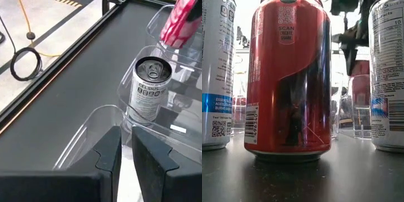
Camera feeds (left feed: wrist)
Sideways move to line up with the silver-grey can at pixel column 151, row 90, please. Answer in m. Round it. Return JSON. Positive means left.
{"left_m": -0.05}
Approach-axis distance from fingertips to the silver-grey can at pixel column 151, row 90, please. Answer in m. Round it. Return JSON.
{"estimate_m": 0.16}
